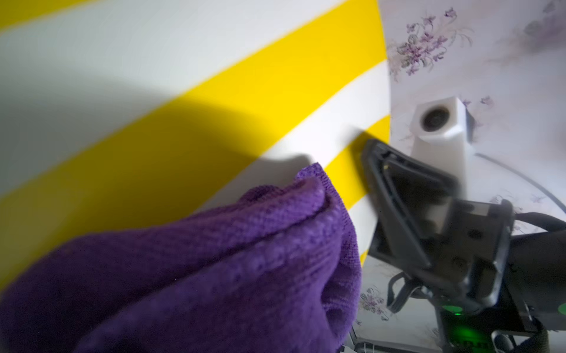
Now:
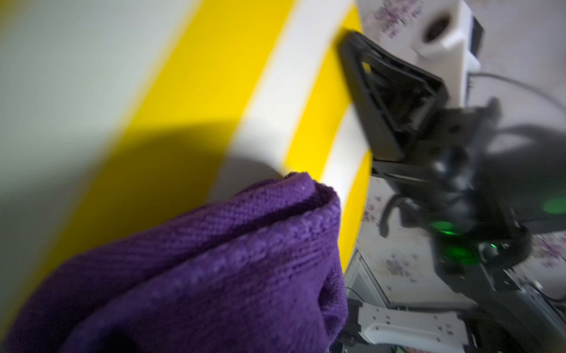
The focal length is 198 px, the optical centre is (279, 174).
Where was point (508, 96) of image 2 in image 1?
[508, 158]
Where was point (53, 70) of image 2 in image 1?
out of view
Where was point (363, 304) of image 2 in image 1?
[343, 349]
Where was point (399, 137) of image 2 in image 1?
moved
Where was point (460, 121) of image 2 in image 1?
moved
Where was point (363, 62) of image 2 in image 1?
moved
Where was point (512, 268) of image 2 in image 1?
out of view
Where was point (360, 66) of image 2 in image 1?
moved
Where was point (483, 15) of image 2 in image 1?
[499, 77]
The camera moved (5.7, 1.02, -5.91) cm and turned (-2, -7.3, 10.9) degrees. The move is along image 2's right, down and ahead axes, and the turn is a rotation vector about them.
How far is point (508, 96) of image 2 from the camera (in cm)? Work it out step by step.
Same point in image 1: (508, 158)
Lens distortion: small
Without the rotation = (508, 158) rotated by (2, 7.3, -10.9) degrees = (570, 93)
Parallax in x = 570 - 508 = 62 px
Pixels from centre = 570 - 279 = 291 px
Depth = (focal length · move right - pixels from centre · move ahead) / parallax = (198 · 5.7 - 291 · (-5.91)) / 62 = (1128.6 - (-1719.81)) / 62 = 2848.41 / 62 = 45.9 cm
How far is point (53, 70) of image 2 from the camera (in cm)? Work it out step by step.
Same point in image 1: out of view, so can't triangulate
Depth by eye ≈ 4.7 cm
